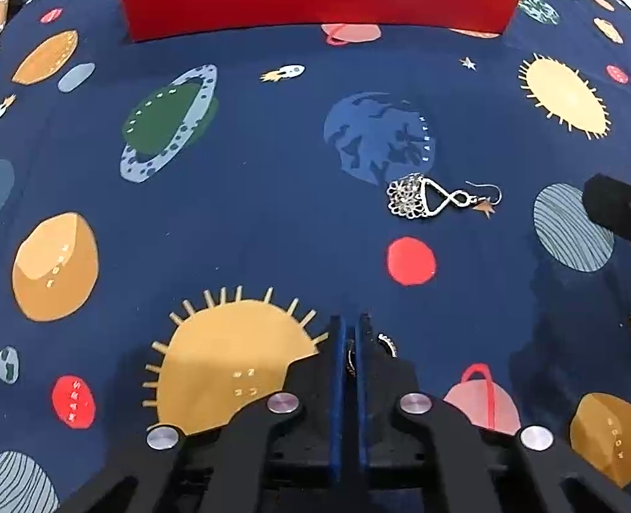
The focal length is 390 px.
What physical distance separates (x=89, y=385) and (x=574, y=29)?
39.3 centimetres

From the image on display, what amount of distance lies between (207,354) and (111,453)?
0.05m

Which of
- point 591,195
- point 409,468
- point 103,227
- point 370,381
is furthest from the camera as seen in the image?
point 103,227

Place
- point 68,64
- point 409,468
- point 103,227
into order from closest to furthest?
point 409,468, point 103,227, point 68,64

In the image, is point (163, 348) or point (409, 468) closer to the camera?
point (409, 468)

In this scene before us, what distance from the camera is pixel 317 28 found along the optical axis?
19.6cm

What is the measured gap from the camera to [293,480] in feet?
0.23

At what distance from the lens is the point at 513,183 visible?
162mm

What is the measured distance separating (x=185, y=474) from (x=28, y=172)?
16.8cm

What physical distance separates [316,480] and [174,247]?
0.339 feet

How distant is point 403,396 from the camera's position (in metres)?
0.08

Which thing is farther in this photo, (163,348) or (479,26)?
(479,26)

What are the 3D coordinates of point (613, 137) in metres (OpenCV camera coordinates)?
(0.182, -0.070, 0.180)

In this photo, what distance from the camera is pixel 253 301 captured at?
13.7cm

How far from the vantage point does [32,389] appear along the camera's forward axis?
0.12 m

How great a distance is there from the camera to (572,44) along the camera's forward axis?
217 mm

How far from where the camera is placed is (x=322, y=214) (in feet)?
0.50

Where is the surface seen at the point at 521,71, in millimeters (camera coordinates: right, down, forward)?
(124, -111, 194)

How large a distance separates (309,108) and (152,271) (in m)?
0.10

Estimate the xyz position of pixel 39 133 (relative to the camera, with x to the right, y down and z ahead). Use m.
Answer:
(-0.149, -0.061, 0.162)

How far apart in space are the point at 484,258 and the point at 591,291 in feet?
0.19

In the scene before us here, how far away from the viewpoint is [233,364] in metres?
0.13

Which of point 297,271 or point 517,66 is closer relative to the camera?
point 297,271
